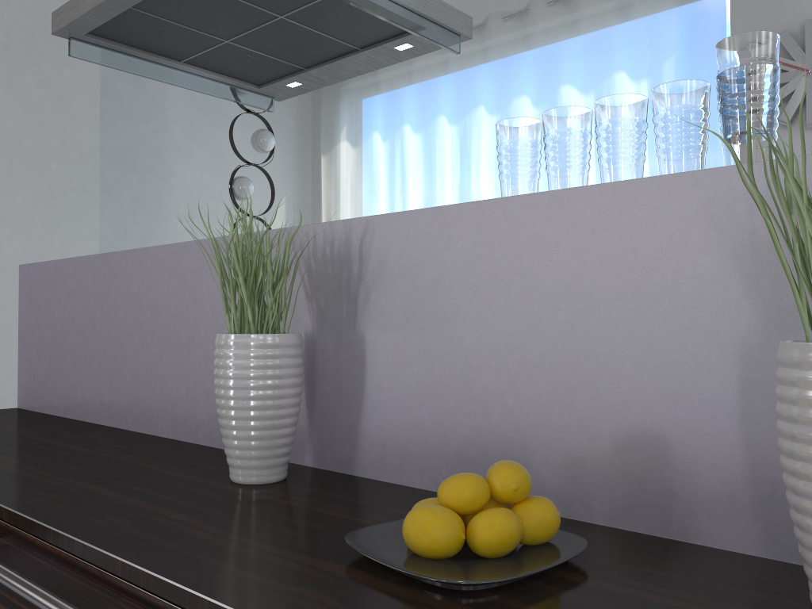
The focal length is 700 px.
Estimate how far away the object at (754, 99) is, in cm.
85.4
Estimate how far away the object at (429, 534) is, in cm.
76.1
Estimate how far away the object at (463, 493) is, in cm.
79.4
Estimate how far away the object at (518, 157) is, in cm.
106.6
